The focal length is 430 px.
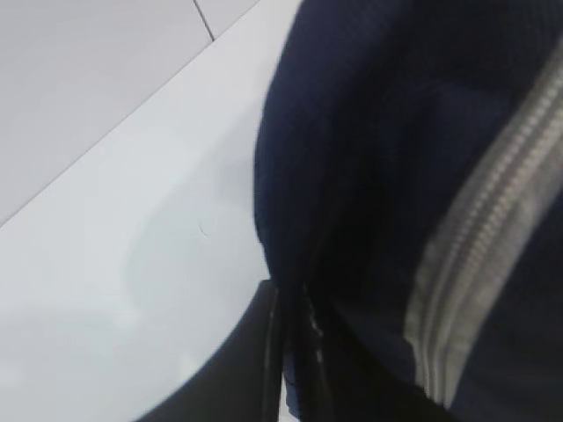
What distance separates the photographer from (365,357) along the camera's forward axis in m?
0.08

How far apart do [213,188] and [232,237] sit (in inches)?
1.92

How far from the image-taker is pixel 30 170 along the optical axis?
12.99 inches

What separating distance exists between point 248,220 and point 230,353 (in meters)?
0.23

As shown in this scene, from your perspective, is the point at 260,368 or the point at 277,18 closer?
the point at 260,368

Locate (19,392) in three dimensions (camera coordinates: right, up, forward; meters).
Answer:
(-0.172, -0.129, 0.287)

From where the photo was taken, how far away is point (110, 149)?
38.5 cm

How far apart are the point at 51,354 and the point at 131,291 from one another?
0.215 feet

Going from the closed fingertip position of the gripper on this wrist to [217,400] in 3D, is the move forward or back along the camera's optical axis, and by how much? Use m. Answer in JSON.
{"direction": "back", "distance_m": 0.054}

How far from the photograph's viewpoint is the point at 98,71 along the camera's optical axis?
328mm

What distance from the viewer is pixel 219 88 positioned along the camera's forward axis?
1.279 feet

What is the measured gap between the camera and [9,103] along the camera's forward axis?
29.3cm

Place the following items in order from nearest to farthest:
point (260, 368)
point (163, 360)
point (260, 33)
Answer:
point (260, 368)
point (163, 360)
point (260, 33)

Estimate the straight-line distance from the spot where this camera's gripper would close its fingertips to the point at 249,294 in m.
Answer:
0.17

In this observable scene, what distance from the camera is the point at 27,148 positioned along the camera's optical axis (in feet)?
1.05

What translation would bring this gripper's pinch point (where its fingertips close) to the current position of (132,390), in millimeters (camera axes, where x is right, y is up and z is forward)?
(-94, -83, 147)

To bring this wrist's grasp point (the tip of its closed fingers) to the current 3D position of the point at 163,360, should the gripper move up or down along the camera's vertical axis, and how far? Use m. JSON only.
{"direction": "down", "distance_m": 0.067}

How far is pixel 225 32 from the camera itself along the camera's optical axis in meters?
0.42

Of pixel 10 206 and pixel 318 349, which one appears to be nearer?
pixel 318 349

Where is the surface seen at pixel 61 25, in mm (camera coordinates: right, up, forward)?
(-147, 114, 292)

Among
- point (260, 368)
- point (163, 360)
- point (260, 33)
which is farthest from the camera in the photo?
point (260, 33)

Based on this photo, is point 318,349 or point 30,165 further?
point 30,165

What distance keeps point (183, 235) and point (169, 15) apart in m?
0.17

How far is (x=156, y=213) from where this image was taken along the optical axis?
0.34 metres

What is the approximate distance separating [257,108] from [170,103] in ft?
0.28

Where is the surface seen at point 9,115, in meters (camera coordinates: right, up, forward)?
(-0.185, 0.056, 0.298)

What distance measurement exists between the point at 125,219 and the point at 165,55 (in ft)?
0.46
